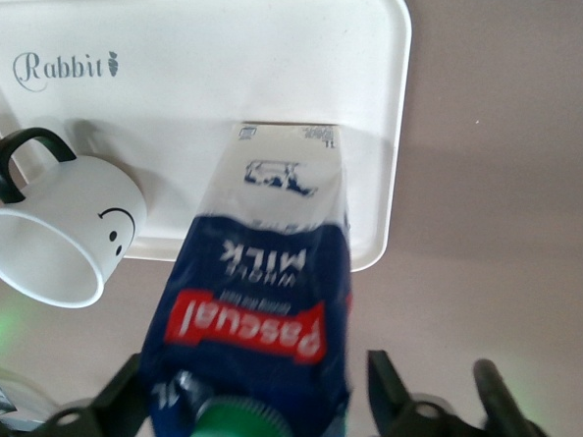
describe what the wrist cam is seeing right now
A blue and white Pascual whole milk carton with a green cap is upside down in the view, between the dark gripper fingers. Behind it is a white tray marked Rabbit, with a white smiley-face mug at its left edge. They're on a plain greyish-brown surface.
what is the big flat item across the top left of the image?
It's a white tray with rounded corners.
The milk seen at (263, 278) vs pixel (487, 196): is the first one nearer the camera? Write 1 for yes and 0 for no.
1
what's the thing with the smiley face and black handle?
a white mug
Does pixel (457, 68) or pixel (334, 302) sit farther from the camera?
pixel (457, 68)
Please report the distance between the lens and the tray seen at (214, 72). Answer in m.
0.252
